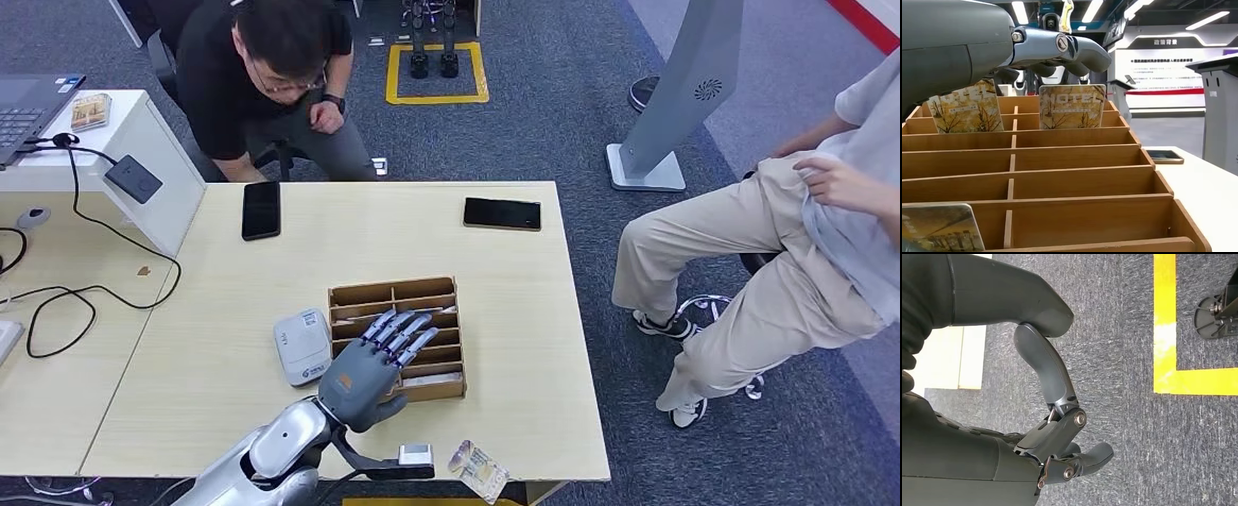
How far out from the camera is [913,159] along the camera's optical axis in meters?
0.157

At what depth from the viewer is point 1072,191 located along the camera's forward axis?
156 millimetres

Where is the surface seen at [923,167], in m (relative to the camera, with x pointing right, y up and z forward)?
(-0.101, -0.029, 0.159)

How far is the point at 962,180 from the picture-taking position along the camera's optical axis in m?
0.140

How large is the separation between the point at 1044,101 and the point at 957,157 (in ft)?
0.247

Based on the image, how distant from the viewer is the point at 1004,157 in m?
0.169

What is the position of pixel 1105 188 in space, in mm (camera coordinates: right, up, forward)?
(22, -40, 160)

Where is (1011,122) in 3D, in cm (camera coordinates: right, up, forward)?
(-5.1, 0.3, 20.7)

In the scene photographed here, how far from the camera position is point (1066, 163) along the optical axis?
177 mm

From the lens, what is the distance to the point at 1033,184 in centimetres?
15.0

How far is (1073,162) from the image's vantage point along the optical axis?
17.8 cm

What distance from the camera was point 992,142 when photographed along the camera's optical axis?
187mm

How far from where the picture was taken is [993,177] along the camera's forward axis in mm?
144
